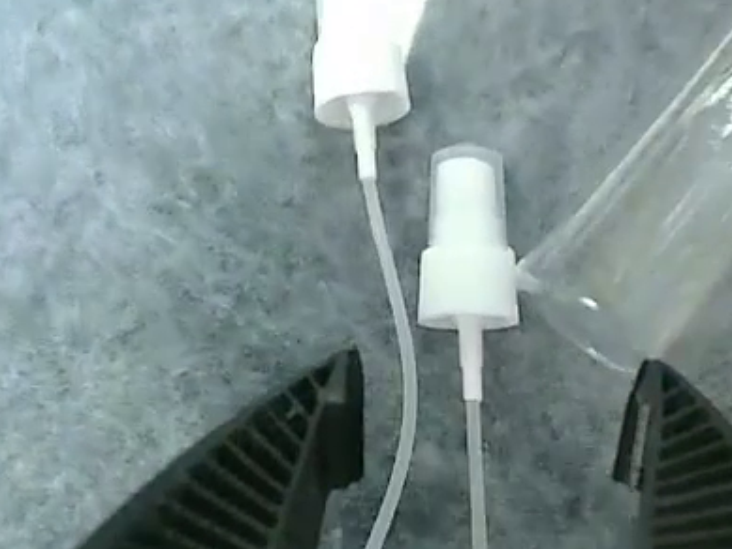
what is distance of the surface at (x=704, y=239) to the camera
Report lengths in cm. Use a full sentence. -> The surface at (x=704, y=239) lies at roughly 19.9 centimetres from the camera.
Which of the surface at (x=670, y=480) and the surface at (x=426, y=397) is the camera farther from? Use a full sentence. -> Of the two, the surface at (x=670, y=480) and the surface at (x=426, y=397), the farther is the surface at (x=426, y=397).
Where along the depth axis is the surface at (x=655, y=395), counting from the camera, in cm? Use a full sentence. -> From the look of it, the surface at (x=655, y=395) is 12.5 centimetres from the camera.
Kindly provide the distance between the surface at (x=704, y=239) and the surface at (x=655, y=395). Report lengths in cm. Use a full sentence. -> A straight line from the surface at (x=704, y=239) to the surface at (x=655, y=395) would be 8.7 centimetres long.
